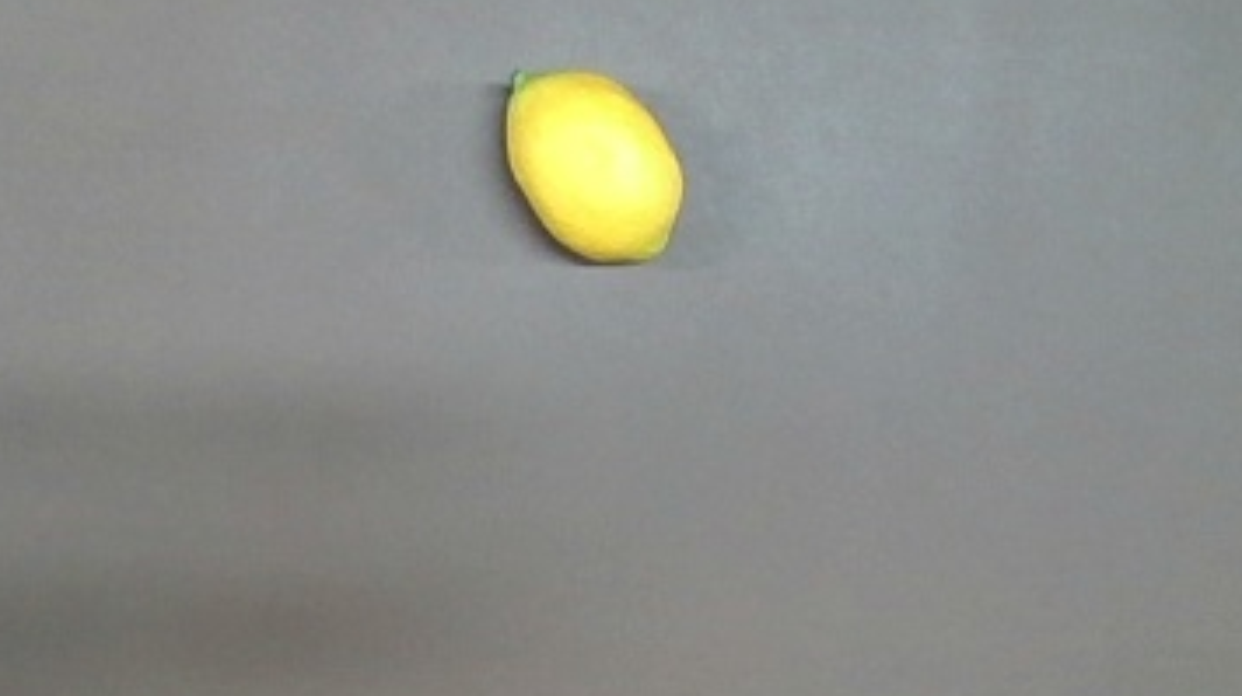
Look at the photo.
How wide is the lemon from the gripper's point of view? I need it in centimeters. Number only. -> 6.5
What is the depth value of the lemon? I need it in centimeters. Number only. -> 52.9
